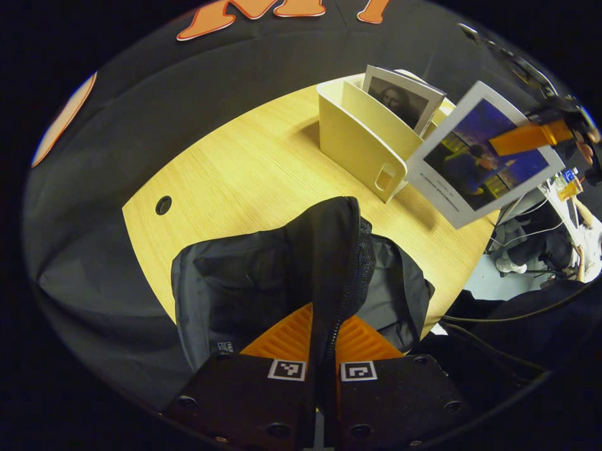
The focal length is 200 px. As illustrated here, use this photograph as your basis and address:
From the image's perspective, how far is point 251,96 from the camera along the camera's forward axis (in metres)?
0.473

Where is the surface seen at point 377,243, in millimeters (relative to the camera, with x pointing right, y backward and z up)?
(134, -334, -36)

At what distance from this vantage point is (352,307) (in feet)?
0.372

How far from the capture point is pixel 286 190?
1.395 feet

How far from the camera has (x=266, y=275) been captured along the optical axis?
1.049 feet

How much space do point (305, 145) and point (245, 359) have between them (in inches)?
19.92

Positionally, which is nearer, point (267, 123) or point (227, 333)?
point (227, 333)

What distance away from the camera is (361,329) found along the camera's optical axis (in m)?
0.099

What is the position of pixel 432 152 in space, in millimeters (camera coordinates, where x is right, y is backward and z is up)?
(193, -235, 127)

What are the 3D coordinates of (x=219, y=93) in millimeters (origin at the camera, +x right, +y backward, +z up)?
(-222, -381, 389)

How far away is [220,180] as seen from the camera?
1.468 feet

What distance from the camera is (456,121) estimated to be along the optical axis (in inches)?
6.77

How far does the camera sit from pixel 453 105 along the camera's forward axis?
322 millimetres

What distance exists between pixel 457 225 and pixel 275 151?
446 millimetres

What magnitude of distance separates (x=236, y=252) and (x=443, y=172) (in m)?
0.371

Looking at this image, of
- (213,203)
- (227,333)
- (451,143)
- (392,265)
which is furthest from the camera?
(213,203)

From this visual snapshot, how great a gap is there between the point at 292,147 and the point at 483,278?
4.634 feet

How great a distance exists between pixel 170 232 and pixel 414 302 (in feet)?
1.754

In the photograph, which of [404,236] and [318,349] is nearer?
[318,349]

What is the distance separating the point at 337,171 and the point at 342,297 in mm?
381

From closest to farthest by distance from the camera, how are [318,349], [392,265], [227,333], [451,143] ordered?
1. [318,349]
2. [451,143]
3. [227,333]
4. [392,265]

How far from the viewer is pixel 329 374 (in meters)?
0.064

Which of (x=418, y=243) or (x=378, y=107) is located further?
(x=418, y=243)
